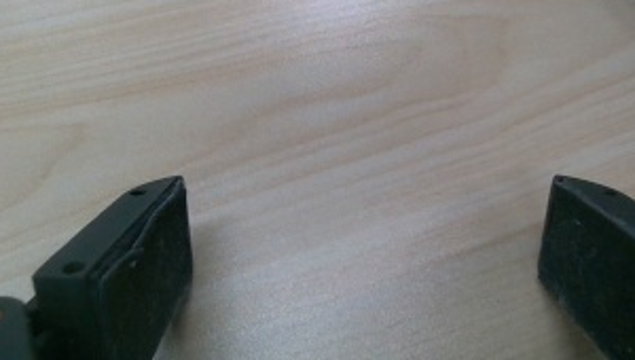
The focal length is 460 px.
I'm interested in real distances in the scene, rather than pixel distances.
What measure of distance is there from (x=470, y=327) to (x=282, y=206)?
0.165 feet

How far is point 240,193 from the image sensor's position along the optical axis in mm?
113

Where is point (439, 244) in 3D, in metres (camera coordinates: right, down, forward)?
(0.028, 0.015, 0.107)

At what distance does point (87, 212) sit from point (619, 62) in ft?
0.50

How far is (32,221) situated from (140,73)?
4.9cm

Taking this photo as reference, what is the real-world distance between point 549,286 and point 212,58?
106mm

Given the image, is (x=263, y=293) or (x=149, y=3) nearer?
(x=263, y=293)

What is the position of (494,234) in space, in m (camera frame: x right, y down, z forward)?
(0.042, 0.013, 0.108)

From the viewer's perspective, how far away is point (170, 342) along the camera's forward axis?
97 millimetres

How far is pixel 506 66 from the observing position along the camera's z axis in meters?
0.13

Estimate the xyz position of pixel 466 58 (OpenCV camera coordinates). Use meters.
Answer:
(0.044, -0.036, 0.133)

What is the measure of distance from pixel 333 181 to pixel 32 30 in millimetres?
104

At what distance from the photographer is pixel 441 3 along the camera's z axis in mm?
144

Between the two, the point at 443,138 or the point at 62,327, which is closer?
the point at 62,327

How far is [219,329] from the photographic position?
3.88 inches

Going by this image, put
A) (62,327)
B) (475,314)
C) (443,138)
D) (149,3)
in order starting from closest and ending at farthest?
(62,327), (475,314), (443,138), (149,3)

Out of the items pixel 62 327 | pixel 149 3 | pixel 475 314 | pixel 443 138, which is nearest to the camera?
pixel 62 327

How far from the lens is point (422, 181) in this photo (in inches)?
4.52

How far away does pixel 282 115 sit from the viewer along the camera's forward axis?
124 millimetres

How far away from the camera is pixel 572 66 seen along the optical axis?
0.13 metres

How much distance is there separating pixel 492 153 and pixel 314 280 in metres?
0.06

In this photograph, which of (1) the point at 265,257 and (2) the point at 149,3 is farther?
(2) the point at 149,3

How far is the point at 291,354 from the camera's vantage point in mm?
96
